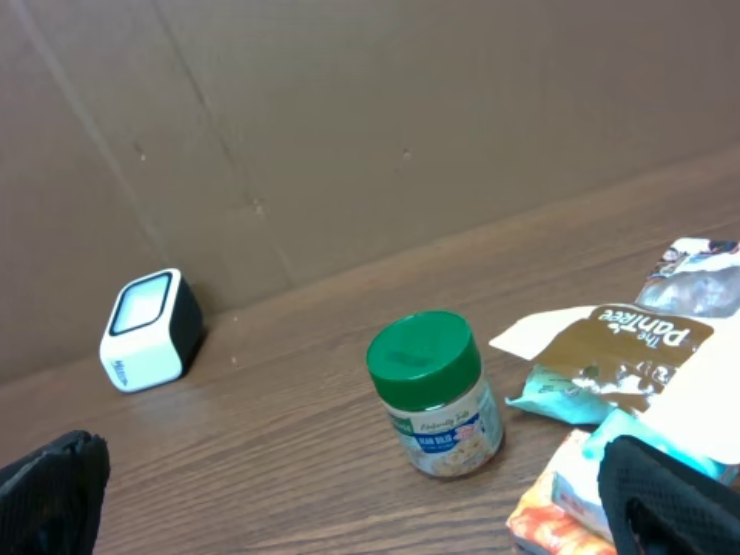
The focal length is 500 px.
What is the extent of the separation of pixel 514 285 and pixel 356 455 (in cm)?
22.2

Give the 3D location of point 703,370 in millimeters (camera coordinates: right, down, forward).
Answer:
(159, 44, 238)

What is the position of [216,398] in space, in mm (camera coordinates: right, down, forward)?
(-151, 119, 489)

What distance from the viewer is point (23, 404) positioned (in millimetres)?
646

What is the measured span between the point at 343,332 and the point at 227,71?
0.311 metres

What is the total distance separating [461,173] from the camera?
59.0 centimetres

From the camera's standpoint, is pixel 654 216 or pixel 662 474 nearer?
pixel 662 474

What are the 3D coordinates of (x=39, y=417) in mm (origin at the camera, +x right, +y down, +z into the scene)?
(-401, 169, 598)

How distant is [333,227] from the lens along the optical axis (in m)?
0.625

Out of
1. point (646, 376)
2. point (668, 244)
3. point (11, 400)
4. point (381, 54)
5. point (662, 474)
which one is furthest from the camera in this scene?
point (11, 400)

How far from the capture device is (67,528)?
0.272 ft

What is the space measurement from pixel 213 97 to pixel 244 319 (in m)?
0.265

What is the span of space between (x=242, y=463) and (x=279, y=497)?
0.058 metres

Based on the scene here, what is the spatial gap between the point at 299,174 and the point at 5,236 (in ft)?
1.326

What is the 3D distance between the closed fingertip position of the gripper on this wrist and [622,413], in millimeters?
196

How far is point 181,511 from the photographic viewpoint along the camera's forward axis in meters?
0.368

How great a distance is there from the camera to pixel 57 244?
0.647m

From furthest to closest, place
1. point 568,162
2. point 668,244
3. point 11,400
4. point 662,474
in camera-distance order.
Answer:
point 11,400, point 568,162, point 668,244, point 662,474

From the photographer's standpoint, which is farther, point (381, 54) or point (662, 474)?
point (381, 54)

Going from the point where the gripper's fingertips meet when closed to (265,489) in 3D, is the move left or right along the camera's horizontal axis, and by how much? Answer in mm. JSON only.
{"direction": "left", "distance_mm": 74}

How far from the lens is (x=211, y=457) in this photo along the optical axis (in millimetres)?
412

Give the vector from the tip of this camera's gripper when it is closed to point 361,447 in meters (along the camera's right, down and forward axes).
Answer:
(-0.005, 0.088, 0.265)

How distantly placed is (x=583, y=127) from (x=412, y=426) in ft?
1.426

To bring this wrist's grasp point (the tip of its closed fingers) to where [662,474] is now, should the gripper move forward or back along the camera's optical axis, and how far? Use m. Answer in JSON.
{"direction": "back", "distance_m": 0.018}

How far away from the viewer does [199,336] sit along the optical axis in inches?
24.14

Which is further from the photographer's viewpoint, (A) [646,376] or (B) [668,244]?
(B) [668,244]

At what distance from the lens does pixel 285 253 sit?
25.30 inches
